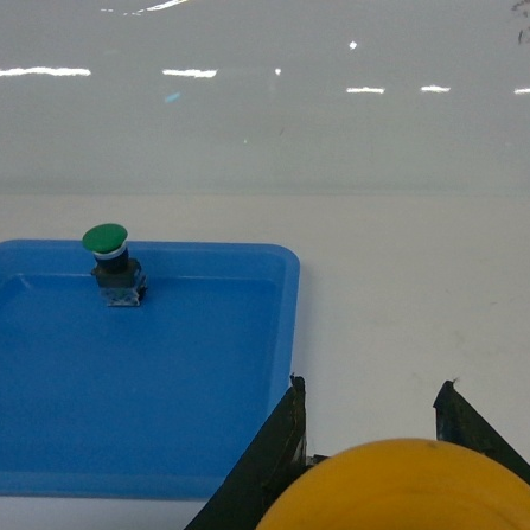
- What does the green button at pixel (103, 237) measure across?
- about 3.8 cm
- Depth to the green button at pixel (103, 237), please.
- about 40.9 cm
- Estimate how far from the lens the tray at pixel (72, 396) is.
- about 38.0 cm
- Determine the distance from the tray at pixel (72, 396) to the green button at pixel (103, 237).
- about 13.5 cm
